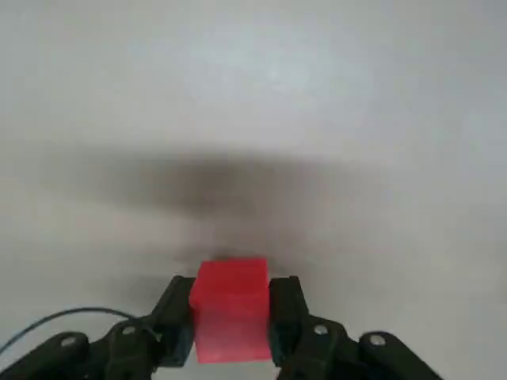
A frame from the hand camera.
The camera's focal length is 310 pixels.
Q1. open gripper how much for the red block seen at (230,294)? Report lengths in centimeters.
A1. ~2.9 centimeters

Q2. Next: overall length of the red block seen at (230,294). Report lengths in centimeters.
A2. ~4.3 centimeters

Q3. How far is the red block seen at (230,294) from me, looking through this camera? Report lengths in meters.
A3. ~0.119 meters

